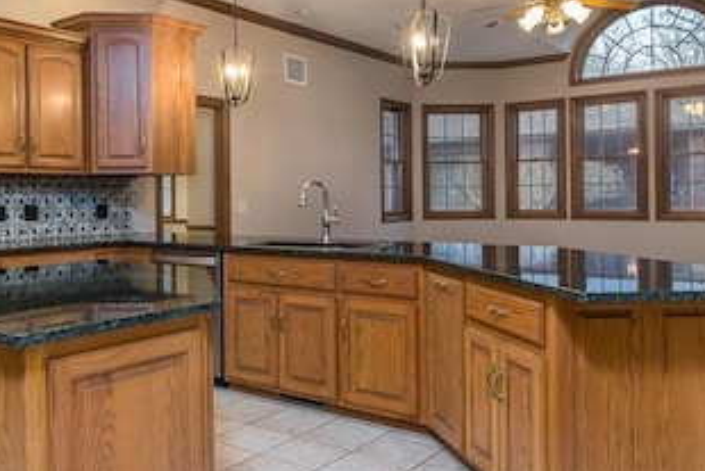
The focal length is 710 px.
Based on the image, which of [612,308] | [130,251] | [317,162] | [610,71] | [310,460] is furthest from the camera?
[610,71]

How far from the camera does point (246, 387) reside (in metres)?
4.22

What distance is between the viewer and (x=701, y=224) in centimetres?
847

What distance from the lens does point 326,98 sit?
743cm

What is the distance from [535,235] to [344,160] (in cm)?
285

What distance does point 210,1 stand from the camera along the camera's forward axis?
19.2ft

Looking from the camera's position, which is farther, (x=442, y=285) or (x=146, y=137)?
(x=146, y=137)

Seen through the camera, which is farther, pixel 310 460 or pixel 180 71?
pixel 180 71

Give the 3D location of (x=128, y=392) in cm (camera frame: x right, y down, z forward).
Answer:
(-56, 39, 169)

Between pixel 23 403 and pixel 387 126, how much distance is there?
300 inches

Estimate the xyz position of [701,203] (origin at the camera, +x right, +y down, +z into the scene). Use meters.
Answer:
(3.62, -0.37, 8.52)

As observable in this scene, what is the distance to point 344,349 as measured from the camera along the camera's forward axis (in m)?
3.80

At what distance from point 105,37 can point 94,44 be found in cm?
9

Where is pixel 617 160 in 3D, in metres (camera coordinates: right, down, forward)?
(2.92, -0.88, 8.85)

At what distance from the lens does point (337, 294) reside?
12.5ft

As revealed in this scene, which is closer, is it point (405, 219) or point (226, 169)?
point (226, 169)

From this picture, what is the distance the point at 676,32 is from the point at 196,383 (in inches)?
315

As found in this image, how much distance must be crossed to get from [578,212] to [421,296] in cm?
598

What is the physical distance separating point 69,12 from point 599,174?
6457mm

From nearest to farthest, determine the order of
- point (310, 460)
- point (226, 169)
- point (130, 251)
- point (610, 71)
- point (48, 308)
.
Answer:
point (48, 308), point (310, 460), point (130, 251), point (226, 169), point (610, 71)

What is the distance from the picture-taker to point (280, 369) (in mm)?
4030

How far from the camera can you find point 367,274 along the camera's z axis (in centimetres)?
368

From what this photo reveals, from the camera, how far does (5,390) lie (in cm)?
148
